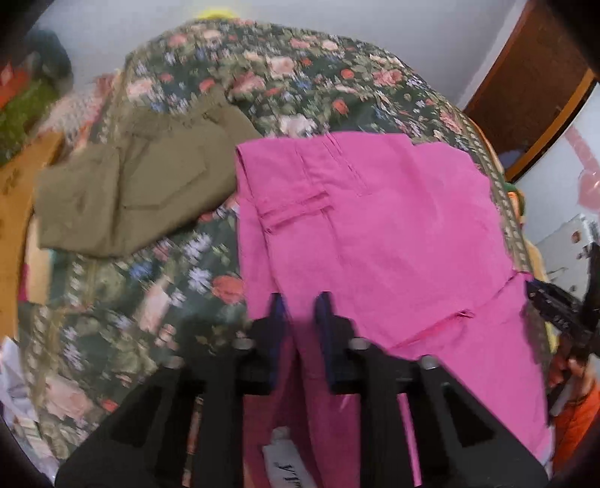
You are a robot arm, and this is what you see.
<question>Quick one: depth of the spot at (251, 73) (inches)?</question>
<answer>12.1</answer>
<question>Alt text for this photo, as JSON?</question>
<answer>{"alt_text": "A black gripper over pink and olive garments laid on a dark floral cloth"}</answer>
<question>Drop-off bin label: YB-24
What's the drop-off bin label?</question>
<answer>The drop-off bin label is YB-24.</answer>
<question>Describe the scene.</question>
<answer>A black two-jawed gripper reaches over a bright pink garment spread on a dark green floral cloth. A folded olive-coloured garment lies to the left. At the right edge, a hand is next to another black device.</answer>
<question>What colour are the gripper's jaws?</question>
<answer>Black</answer>
